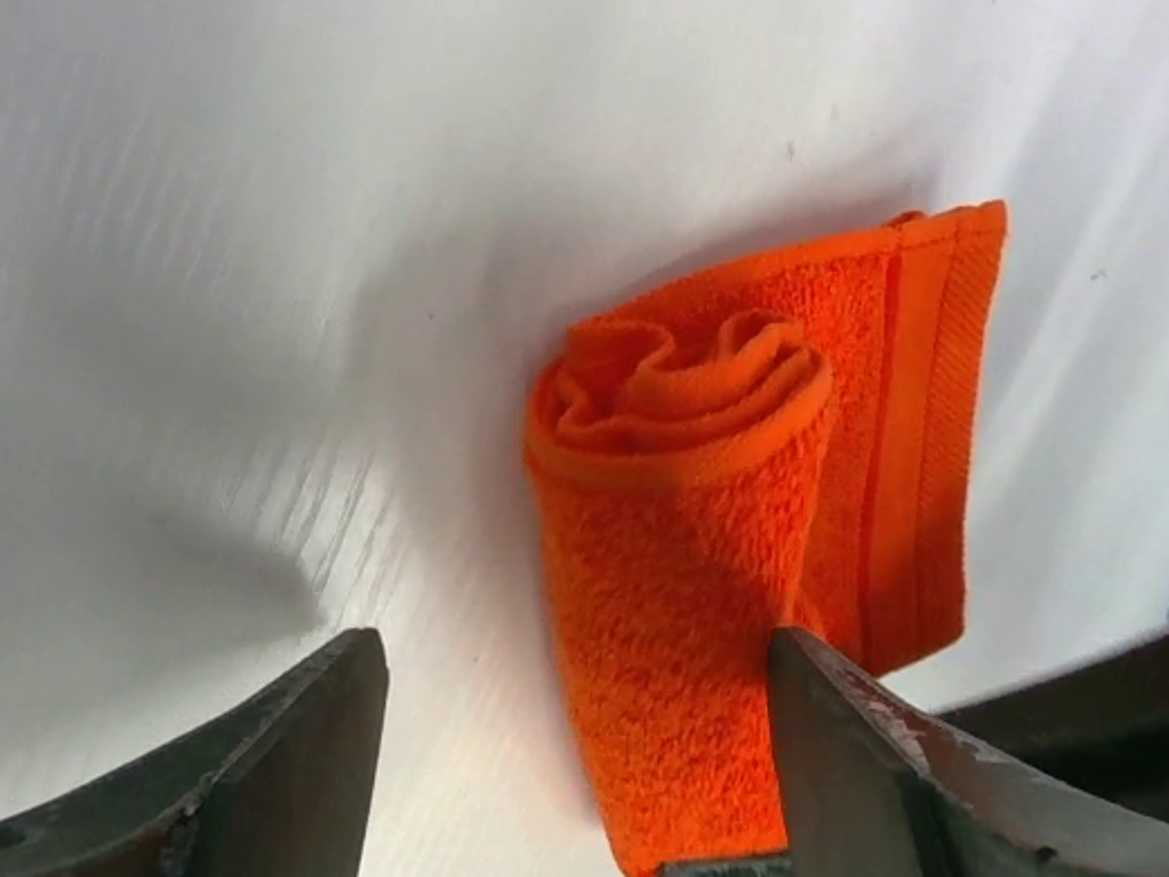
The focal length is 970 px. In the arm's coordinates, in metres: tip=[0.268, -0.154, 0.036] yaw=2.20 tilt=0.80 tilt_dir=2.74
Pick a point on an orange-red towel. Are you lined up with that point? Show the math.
Orange-red towel: at (750, 407)
Going straight down, the gripper lands at: (466, 573)
Error right in the picture ≈ 0.028 m
Error up in the picture ≈ 0.034 m
Picture right, in the arm's axes = (cos(yaw), sin(yaw)) = (cos(2.20), sin(2.20)) = (-0.589, 0.808)
Picture up, in the arm's axes = (-sin(yaw), cos(yaw)) = (-0.808, -0.589)
Move = error right * picture right + error up * picture up = 0.028 * (-0.589, 0.808) + 0.034 * (-0.808, -0.589) = (-0.044, 0.003) m
Target = tip + move = (0.268, -0.154) + (-0.044, 0.003) = (0.224, -0.151) m
Length of the move = sqrt((-0.044)^2 + 0.003^2) = 0.044 m
Lined up (within 0.02 m)? 0.044 >= 0.02, so no
